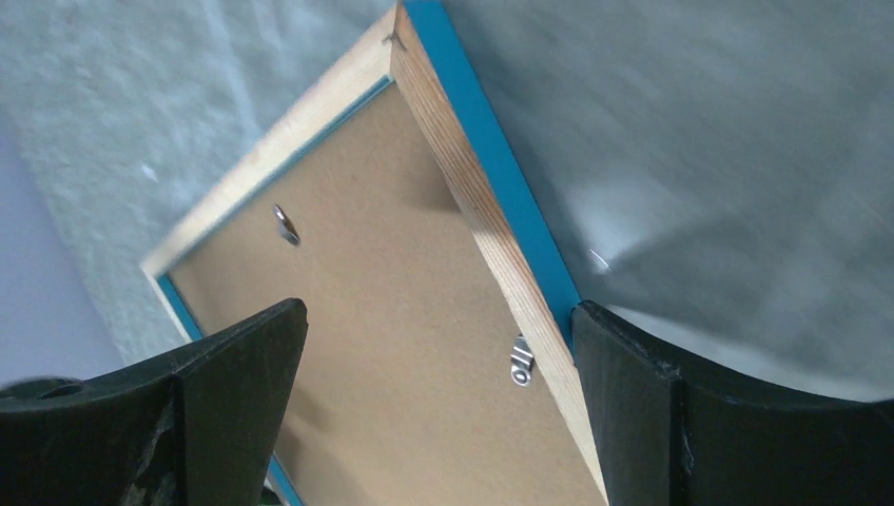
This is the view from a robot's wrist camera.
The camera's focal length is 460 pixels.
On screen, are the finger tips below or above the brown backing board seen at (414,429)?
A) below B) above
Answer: B) above
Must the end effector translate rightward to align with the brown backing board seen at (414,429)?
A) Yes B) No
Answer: B) No
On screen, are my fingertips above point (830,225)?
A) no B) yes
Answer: A) no
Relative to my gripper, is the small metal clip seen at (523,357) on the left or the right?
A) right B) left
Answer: A) right
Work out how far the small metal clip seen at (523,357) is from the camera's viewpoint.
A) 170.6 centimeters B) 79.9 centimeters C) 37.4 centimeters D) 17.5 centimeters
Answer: D) 17.5 centimeters
